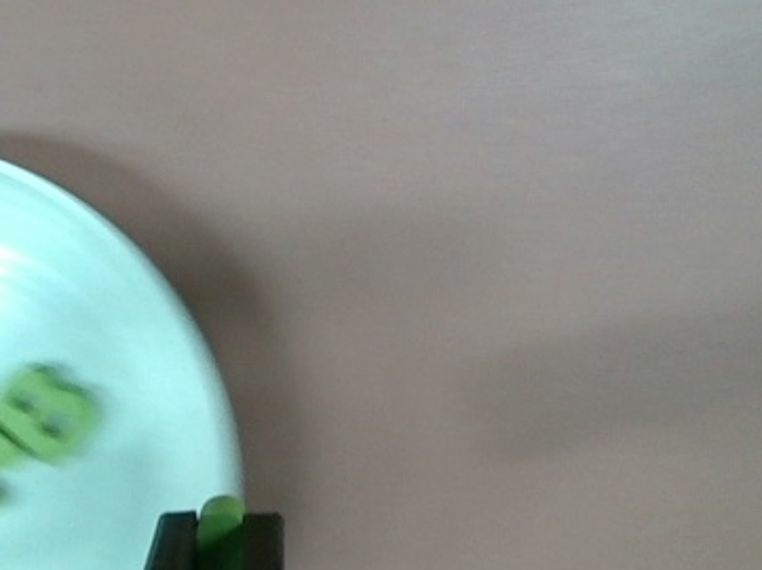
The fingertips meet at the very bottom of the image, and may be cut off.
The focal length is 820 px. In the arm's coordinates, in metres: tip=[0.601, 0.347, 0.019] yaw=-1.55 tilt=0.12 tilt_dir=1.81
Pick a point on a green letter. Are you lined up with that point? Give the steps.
Green letter: pixel (218, 522)
Where the gripper would land: (244, 489)
Gap right in the picture ~ 0.001 m
Gap up in the picture ~ 0.013 m, after correcting for the viewing angle (in raw pixels, the point is below the landing spot)
Picture right, in the arm's axes = (cos(yaw), sin(yaw)) = (cos(-1.55), sin(-1.55)) = (0.021, -1.000)
Picture up, in the arm's axes = (-sin(yaw), cos(yaw)) = (1.000, 0.021)
Move = gap right * picture right + gap up * picture up = 0.001 * (0.021, -1.000) + 0.013 * (1.000, 0.021) = (0.013, -0.001) m
Target = tip + move = (0.601, 0.347) + (0.013, -0.001) = (0.614, 0.346) m
Distance to move = sqrt(0.013**2 + (-0.001)**2) = 0.013 m
Lined up (within 0.02 m)? 0.013 < 0.02, so yes
